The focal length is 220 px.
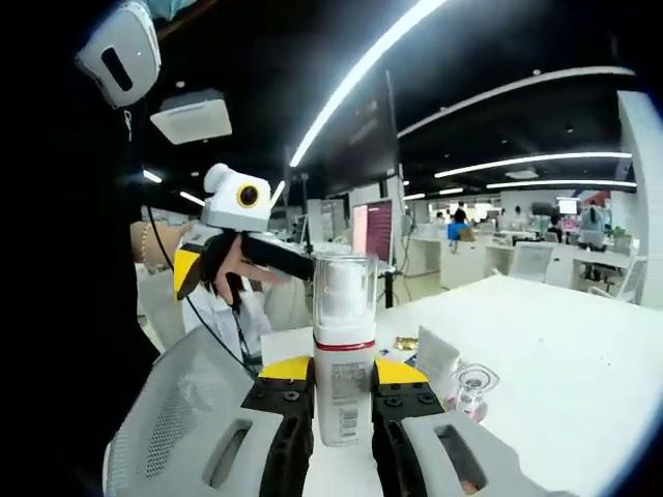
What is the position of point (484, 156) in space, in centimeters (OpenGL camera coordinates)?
(319.8, 233.6, -390.0)

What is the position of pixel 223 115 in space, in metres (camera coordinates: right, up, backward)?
(-1.453, 1.703, -1.891)

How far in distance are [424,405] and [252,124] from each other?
3.707 m

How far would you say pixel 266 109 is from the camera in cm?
239.1

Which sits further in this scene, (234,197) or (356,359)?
(234,197)

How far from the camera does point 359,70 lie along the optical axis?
1508mm

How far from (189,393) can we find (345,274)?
0.267 metres

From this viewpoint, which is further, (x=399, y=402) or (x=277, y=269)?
(x=277, y=269)

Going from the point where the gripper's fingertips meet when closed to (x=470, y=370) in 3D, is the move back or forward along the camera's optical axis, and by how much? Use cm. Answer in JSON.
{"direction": "forward", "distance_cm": 2.0}

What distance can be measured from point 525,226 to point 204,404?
592.3cm

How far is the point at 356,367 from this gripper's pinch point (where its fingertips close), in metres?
0.035

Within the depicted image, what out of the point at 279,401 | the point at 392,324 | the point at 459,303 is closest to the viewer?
the point at 279,401

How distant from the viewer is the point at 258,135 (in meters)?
3.076

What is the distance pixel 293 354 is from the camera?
1.575 feet

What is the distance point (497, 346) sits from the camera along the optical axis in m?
0.400

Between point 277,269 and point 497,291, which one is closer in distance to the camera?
point 277,269

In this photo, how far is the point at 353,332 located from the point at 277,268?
17.9cm

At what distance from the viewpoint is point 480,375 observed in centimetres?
13.8

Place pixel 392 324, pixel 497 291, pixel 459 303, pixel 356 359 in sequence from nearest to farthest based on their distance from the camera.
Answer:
pixel 356 359
pixel 392 324
pixel 459 303
pixel 497 291

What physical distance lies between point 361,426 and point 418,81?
3143 mm

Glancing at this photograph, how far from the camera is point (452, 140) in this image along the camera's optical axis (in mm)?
3494

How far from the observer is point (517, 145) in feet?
9.695

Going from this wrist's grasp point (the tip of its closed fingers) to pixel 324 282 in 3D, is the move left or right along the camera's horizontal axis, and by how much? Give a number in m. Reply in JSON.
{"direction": "left", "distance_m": 0.020}

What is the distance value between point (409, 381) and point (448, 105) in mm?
3594

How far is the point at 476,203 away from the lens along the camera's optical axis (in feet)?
16.090

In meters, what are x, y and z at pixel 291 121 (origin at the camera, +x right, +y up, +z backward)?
(-0.830, 2.119, -2.843)

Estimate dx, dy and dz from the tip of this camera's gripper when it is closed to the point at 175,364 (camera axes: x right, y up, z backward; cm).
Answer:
(-22.3, -7.8, -5.9)
